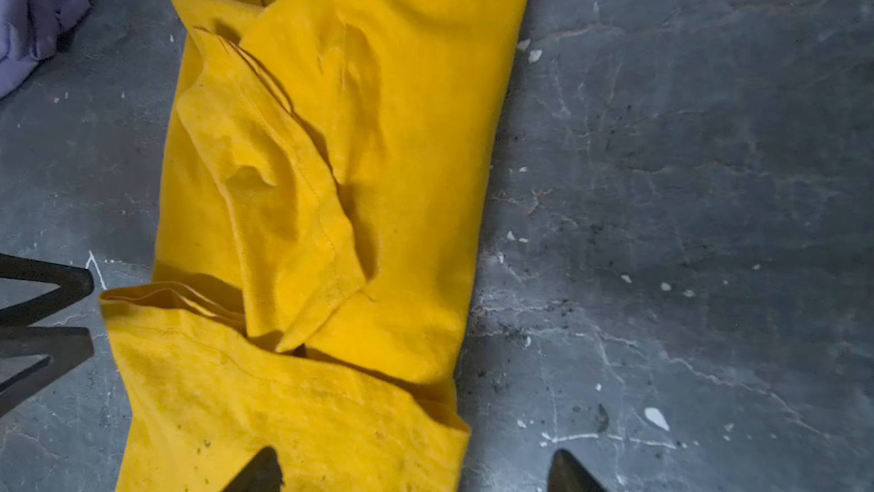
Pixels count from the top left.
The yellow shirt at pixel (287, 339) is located 0.11 metres from the end effector's fingertips.
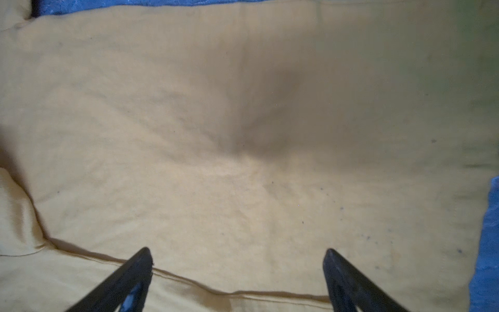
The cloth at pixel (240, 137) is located 0.09 metres from the end effector's fingertips.
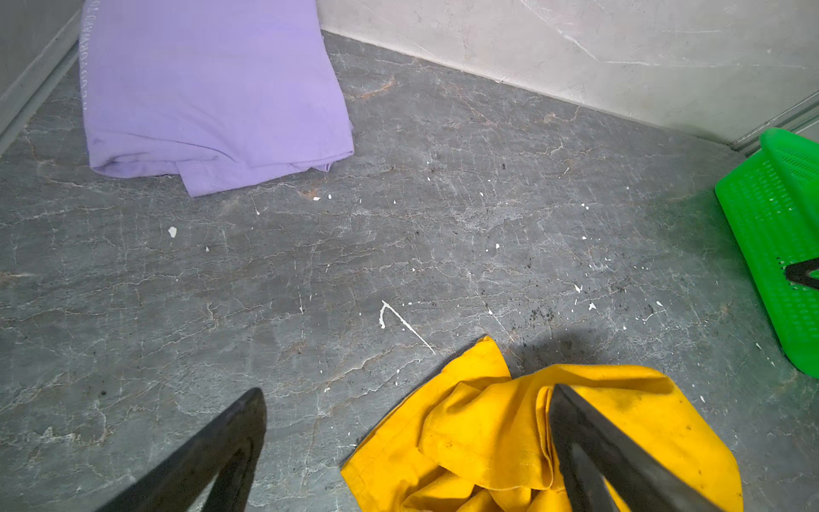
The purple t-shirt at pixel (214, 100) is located 0.32 metres from the end effector's fingertips.
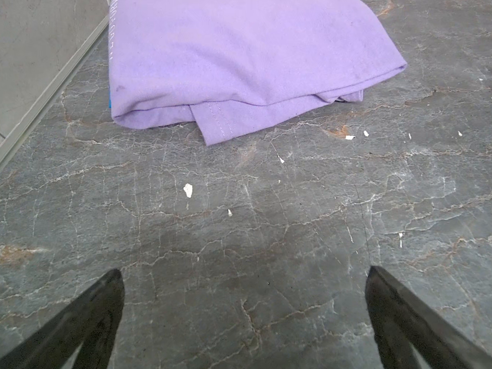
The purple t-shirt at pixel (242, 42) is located 0.17 metres from the end effector's fingertips.
